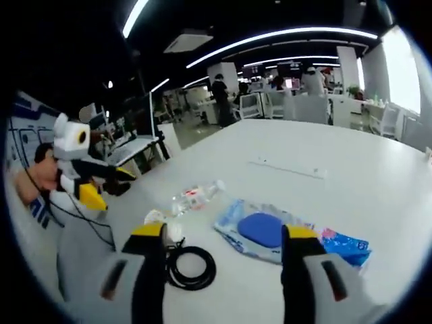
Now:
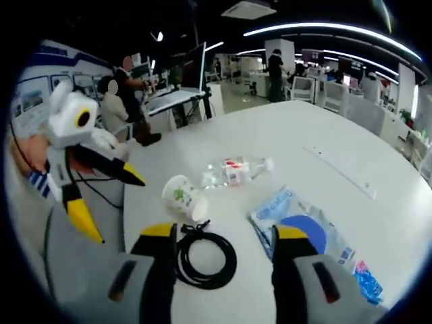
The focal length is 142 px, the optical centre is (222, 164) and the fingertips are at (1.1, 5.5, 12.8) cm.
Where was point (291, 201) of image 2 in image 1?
[243, 206]
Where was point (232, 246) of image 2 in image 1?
[208, 252]
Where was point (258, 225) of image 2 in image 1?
[222, 231]
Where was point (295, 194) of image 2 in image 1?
[245, 200]
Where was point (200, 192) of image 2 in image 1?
[172, 219]
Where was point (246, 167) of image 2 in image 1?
[201, 192]
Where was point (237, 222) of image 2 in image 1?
[206, 233]
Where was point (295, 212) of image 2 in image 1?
[249, 213]
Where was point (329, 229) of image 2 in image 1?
[283, 215]
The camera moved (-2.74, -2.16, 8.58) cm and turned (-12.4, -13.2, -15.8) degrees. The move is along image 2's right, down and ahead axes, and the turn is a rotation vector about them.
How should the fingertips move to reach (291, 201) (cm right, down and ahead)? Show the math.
Match in image 1: (243, 206)
Lens distortion: too large to triangulate
Depth by eye ≈ 25.5 cm
Right of the camera ≈ 14.0 cm
Down from the camera ≈ 7.6 cm
From the fingertips = (right, down, depth) − fingertips = (14.0, 7.6, 25.5) − (1.1, 5.5, 12.8) = (12.9, 2.1, 12.7) cm
Between the fingers? no
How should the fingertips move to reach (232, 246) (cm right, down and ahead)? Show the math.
Match in image 1: (208, 252)
Lens distortion: too large to triangulate
Depth by eye ≈ 21.1 cm
Right of the camera ≈ 1.7 cm
Down from the camera ≈ 13.9 cm
From the fingertips = (right, down, depth) − fingertips = (1.7, 13.9, 21.1) − (1.1, 5.5, 12.8) = (0.6, 8.4, 8.3) cm
Between the fingers? no
